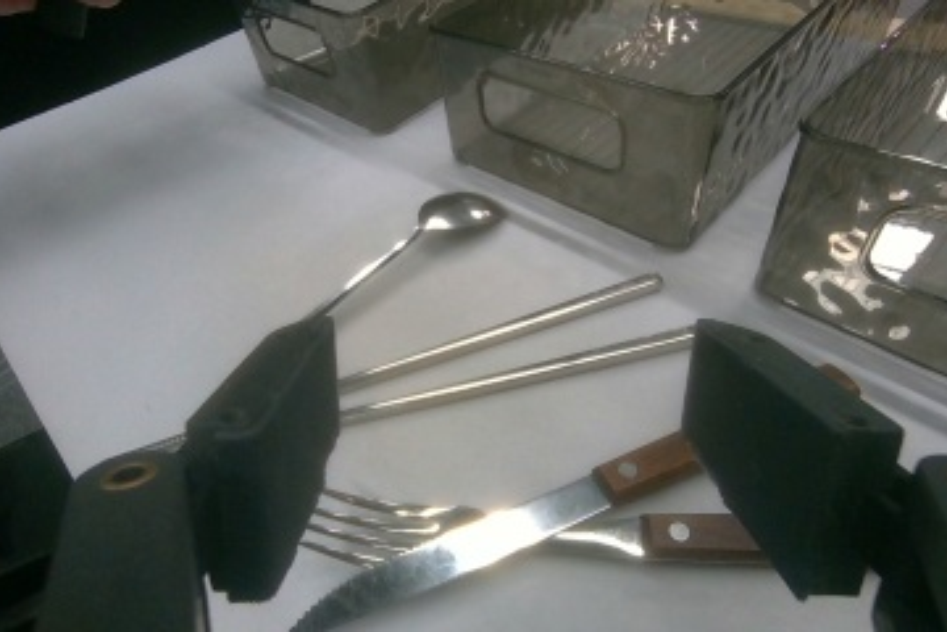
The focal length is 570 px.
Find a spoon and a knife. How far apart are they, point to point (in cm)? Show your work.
Spoon: at (453, 211), depth: about 29.2 cm
Knife: at (461, 551), depth: about 17.7 cm
Offset in the image plane: about 12.7 cm
Depth offset = 29.2 - 17.7 = 11.5 cm
Total distance = sqrt(offset in the image plane^2 + depth offset^2) = sqrt(12.7^2 + 11.5^2) = 17.1 cm
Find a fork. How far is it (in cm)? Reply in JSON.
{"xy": [706, 538], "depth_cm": 16.8}
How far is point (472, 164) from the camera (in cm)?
32.8
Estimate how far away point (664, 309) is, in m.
0.243
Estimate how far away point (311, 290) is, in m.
0.279
